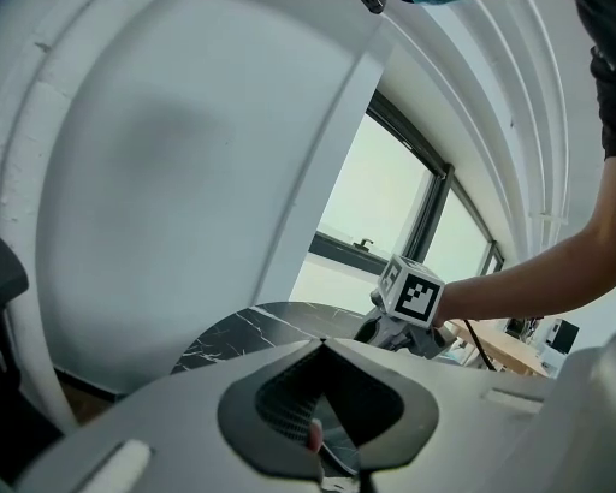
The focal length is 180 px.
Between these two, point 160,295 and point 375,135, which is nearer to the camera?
point 160,295

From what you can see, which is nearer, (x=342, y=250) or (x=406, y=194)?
(x=342, y=250)

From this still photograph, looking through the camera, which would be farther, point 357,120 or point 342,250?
point 342,250

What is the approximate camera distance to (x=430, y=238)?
1.11 metres

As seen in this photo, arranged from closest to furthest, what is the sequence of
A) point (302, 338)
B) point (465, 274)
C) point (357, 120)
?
1. point (302, 338)
2. point (357, 120)
3. point (465, 274)

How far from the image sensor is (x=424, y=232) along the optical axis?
3.673 ft

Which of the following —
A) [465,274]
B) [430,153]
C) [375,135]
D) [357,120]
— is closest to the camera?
[357,120]

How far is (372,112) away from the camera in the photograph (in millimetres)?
795

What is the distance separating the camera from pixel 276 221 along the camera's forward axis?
49.5 cm

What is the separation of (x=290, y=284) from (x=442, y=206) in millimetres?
1215

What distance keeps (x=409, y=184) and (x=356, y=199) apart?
442 mm

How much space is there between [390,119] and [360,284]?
3.237ft

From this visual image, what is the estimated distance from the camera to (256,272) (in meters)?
0.51

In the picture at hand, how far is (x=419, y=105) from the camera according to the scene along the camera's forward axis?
729 mm

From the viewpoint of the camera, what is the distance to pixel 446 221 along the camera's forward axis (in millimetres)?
1301

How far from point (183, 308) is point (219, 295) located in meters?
0.12

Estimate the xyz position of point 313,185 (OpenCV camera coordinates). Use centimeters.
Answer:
(1.4, -16.9, 48.9)

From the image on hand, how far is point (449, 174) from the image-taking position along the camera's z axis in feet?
3.45

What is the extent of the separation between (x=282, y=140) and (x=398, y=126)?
0.81 meters

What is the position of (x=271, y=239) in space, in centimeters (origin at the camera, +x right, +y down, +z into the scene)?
(-10.2, -1.9, 50.1)

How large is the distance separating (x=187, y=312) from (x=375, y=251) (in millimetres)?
1026

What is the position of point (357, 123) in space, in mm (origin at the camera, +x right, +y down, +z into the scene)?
(148, -383, 488)

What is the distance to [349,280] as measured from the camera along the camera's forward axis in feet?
3.47
